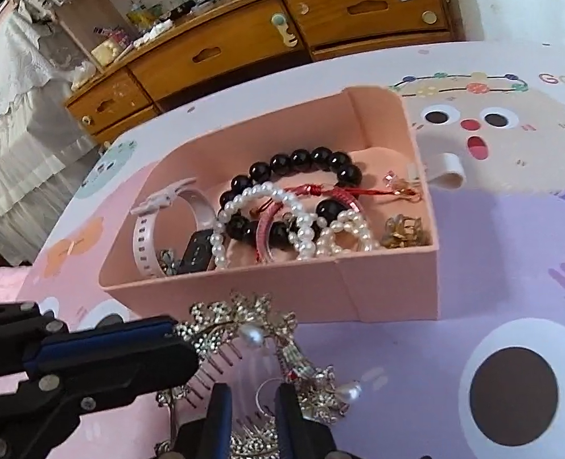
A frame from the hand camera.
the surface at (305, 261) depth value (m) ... 0.12
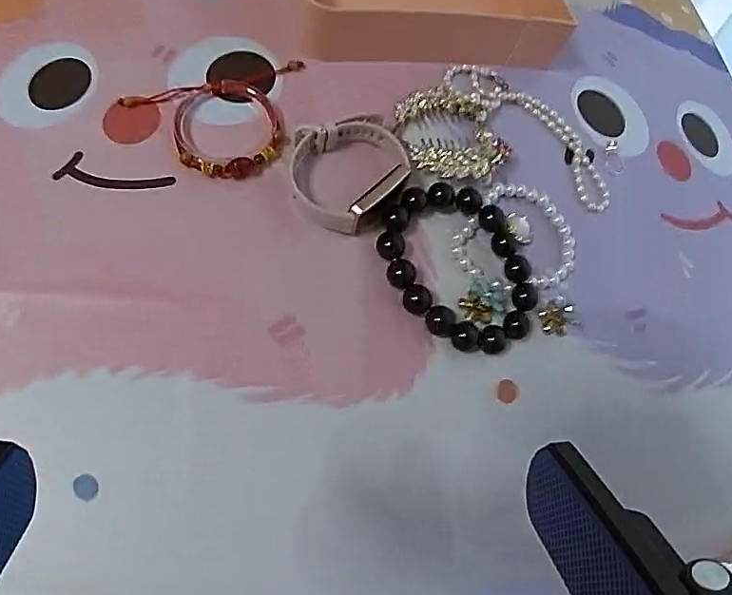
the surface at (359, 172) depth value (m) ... 0.32
